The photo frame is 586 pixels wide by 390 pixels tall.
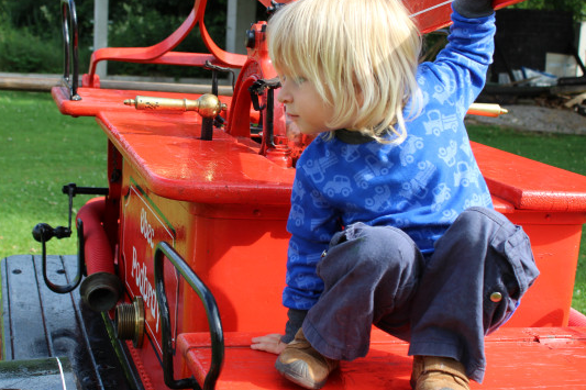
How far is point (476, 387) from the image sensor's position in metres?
1.49

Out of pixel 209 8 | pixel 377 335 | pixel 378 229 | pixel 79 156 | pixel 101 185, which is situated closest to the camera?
pixel 378 229

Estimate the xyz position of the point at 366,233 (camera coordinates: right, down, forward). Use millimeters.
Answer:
(127, 66, 1385)

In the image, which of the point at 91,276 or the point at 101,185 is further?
the point at 101,185

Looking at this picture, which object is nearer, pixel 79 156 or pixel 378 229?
pixel 378 229

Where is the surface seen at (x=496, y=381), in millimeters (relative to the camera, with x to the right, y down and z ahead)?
(385, 354, 1526)

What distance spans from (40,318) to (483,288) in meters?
2.05

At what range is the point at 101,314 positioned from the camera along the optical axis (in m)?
3.02

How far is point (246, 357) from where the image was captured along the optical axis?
158 cm

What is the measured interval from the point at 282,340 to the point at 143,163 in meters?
0.58

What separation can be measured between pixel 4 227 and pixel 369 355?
473 centimetres

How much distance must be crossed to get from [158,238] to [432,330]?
1.06m

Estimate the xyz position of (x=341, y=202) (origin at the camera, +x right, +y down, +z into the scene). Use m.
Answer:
(0.09, 0.01, 1.54)

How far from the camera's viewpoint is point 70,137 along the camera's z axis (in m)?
10.0

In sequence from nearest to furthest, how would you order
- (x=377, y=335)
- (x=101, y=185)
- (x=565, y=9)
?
(x=377, y=335), (x=101, y=185), (x=565, y=9)

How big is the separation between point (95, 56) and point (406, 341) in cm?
254

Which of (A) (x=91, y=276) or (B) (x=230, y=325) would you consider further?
(A) (x=91, y=276)

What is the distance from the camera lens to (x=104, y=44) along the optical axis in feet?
50.1

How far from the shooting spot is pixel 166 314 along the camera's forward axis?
5.38 feet

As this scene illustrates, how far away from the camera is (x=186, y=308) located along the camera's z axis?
1946 mm

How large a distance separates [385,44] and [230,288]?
739 millimetres

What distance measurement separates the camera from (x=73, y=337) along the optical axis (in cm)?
276

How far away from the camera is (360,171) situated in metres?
1.53
